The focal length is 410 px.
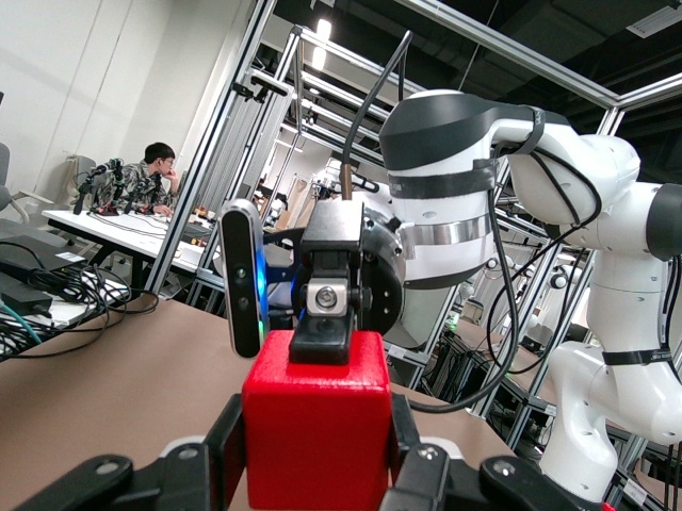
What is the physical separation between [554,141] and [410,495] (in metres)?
0.49

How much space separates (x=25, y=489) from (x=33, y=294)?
531 mm

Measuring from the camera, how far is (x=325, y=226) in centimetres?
17.4

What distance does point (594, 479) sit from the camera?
731 millimetres

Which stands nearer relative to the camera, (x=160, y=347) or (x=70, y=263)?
(x=160, y=347)

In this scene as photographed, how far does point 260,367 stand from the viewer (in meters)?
0.14

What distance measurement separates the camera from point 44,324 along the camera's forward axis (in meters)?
0.86

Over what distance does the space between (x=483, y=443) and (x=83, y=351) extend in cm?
111.0

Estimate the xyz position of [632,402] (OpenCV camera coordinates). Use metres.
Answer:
(0.480, 0.238, 0.682)

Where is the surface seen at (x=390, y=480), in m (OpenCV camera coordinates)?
(0.016, 0.078, 0.144)

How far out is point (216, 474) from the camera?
4.71 inches

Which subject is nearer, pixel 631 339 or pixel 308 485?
pixel 308 485

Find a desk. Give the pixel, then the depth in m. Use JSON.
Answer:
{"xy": [117, 229], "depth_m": 2.226}

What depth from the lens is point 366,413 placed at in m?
0.13

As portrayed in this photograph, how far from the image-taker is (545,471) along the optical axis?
2.579 ft

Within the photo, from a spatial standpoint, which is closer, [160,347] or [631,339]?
[631,339]

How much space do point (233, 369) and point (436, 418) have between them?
0.67 metres

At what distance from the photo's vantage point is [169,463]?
0.11m
